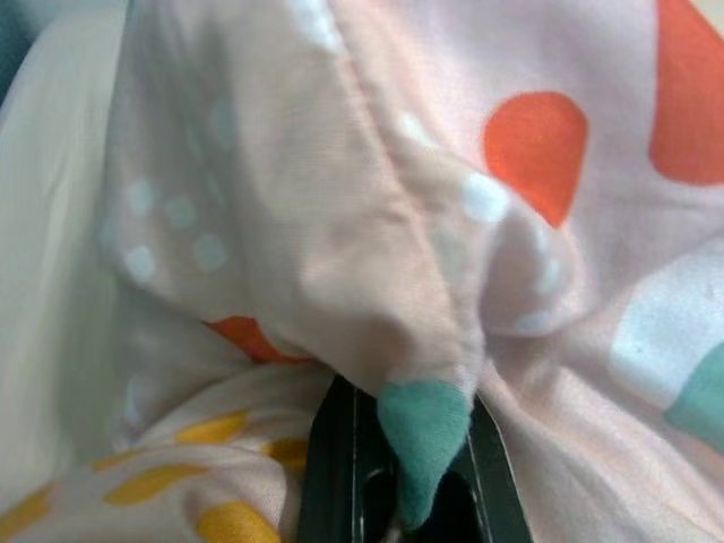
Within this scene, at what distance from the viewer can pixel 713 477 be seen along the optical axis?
3.37 inches

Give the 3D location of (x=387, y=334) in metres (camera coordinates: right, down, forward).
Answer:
(0.003, 0.009, 0.064)

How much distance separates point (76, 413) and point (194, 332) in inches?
5.19

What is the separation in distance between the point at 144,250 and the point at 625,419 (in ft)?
0.359

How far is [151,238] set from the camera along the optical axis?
109 mm

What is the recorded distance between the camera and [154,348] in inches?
4.47

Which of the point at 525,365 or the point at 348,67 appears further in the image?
the point at 525,365

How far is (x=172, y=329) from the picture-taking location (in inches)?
4.47

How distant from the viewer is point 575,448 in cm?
8.4

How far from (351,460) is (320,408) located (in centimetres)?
1.2

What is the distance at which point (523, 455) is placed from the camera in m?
0.084

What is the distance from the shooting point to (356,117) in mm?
64

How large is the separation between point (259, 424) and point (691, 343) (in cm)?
8.7

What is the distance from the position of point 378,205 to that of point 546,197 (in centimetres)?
3.3

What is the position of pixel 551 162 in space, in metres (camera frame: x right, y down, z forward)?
(0.032, -0.018, 0.078)

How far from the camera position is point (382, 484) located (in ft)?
0.211

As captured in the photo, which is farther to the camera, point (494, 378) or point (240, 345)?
point (240, 345)

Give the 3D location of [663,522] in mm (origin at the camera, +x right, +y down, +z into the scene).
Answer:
(52, 44, 78)

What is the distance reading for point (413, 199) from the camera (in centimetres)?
6.5

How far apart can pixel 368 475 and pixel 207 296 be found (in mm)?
67
